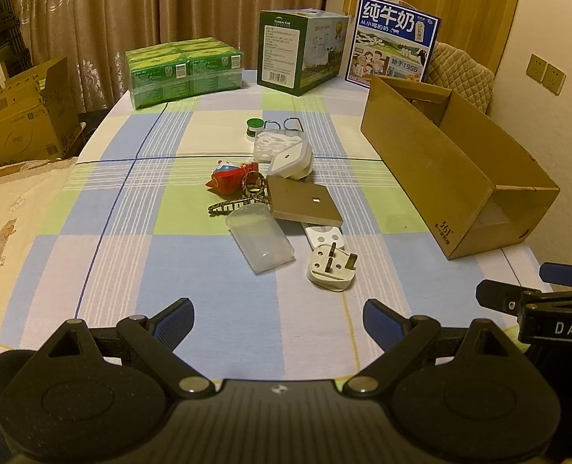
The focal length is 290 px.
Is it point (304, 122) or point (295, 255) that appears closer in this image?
point (295, 255)

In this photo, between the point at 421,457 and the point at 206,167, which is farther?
the point at 206,167

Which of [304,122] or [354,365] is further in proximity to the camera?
[304,122]

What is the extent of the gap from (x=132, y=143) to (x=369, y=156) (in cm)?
43.3

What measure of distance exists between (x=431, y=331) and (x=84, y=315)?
0.31 metres

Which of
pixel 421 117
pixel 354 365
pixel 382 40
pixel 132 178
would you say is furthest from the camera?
pixel 382 40

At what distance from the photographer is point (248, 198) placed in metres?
0.36

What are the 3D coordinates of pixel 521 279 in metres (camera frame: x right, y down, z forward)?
(0.369, 0.074, 0.332)

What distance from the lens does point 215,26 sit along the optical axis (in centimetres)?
124.1

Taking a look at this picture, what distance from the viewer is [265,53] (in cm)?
59.4

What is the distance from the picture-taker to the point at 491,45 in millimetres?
680

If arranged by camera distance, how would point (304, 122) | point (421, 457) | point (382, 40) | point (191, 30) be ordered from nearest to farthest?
1. point (421, 457)
2. point (304, 122)
3. point (382, 40)
4. point (191, 30)

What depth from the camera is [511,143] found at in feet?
1.25

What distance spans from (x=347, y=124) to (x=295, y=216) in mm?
342

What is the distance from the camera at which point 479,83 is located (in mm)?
743

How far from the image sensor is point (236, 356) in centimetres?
24.4

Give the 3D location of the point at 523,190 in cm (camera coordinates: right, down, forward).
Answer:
(29.7, -5.2, 26.5)

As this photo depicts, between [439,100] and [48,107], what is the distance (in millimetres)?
1290

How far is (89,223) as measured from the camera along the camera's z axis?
32.4 centimetres

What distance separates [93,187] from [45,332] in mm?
241

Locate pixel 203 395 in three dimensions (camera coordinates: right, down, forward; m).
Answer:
(-0.019, 0.038, 0.057)

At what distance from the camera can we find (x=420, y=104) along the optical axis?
20.31 inches

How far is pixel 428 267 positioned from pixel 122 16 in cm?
175.6
